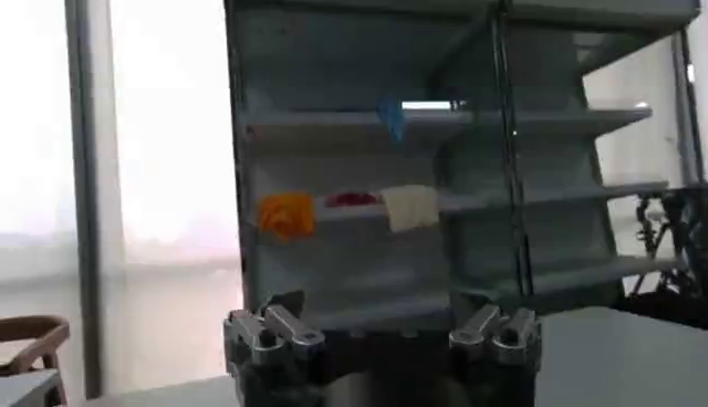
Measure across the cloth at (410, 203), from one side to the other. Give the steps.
True size ~ 15.2 cm
Opposite edges: (407, 186), (416, 227)
Size in pixels = sqrt((416 - 407)**2 + (227 - 186)**2) = 42 px
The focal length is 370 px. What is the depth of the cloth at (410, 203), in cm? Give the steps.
Distance = focal length * true size / size in pixels = 370 * 15.2 / 42 = 133.9 cm
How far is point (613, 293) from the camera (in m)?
1.743
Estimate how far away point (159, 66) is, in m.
1.698
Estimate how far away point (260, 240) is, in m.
1.528
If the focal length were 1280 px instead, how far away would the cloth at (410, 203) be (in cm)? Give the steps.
Distance = focal length * true size / size in pixels = 1280 * 15.2 / 42 = 463.2 cm
